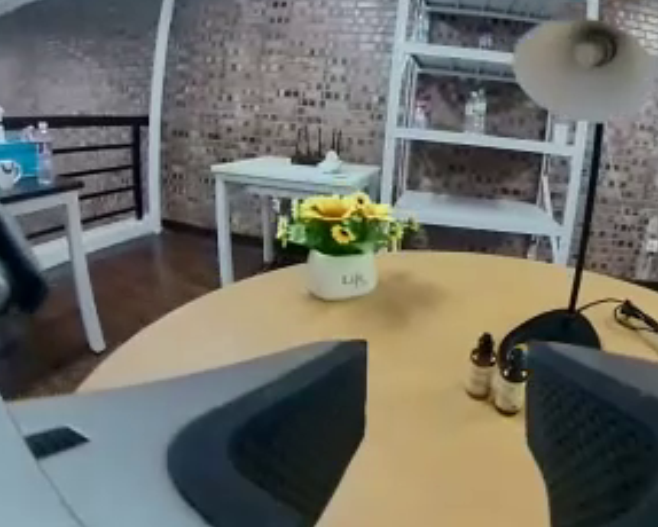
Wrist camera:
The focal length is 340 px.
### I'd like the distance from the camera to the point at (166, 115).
About 116.4 in.

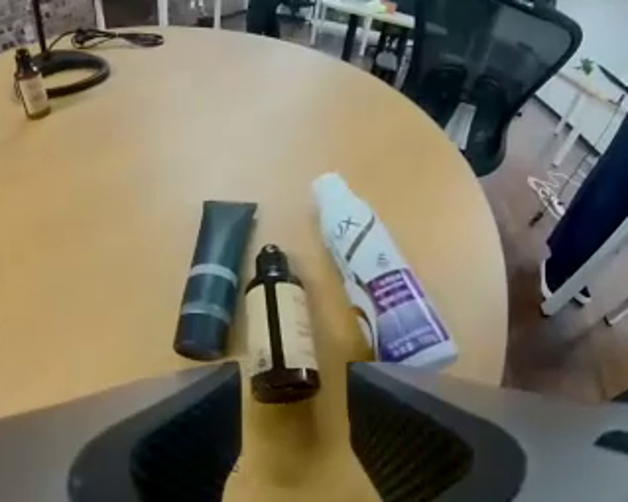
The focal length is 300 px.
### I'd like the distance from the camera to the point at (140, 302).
About 6.0 in.

